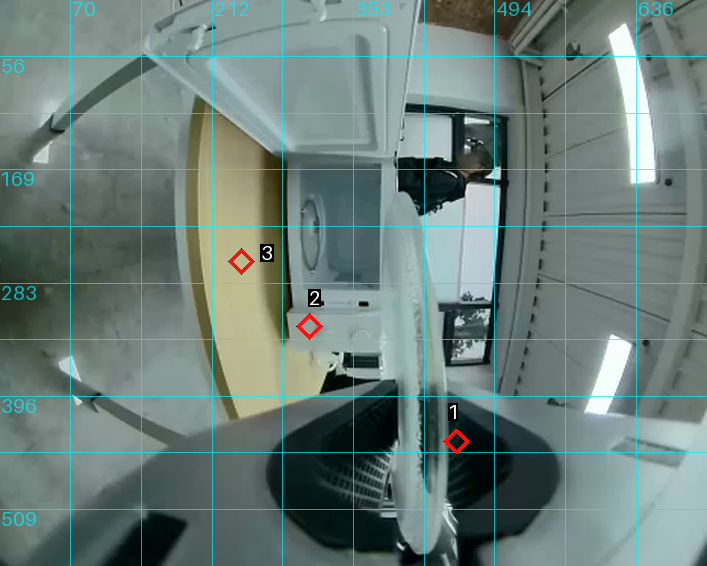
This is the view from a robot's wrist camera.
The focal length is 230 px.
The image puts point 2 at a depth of 523 millimeters.
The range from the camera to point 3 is 371 millimeters.
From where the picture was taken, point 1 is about 59 millimeters away.
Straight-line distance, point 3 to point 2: 220 millimeters.
